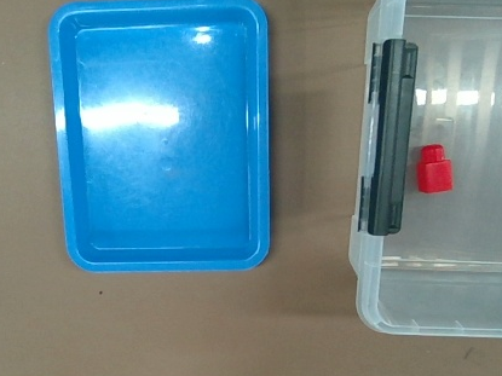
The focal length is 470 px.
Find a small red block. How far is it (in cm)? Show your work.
Location: (434, 171)
Endpoints: (435, 144), (435, 192)
Span in the image = 192 - 144 = 48 px
True span ≈ 5.9 cm
Depth = focal length · true span / span in the image = 470 · 5.9 / 48 = 57.8 cm
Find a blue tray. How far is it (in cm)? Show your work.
Location: (161, 80)
Endpoints: (157, 0), (162, 270)
Span in the image = √((162 - 157)² + (270 - 0)²) = 270 px
True span ≈ 32.6 cm
Depth = focal length · true span / span in the image = 470 · 32.6 / 270 = 56.7 cm
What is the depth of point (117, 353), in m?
0.665
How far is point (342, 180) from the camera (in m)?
0.610
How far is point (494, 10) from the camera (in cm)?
55.4
